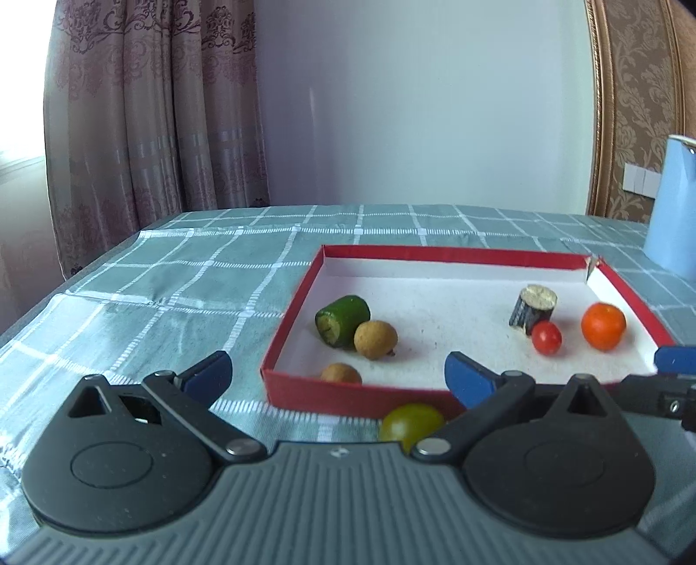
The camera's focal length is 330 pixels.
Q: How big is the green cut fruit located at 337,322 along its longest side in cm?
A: 4.2
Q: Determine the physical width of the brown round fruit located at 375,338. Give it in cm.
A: 3.0
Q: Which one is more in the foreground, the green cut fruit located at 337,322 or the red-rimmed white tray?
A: green cut fruit
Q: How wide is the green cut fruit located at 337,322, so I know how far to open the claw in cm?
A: 3.0
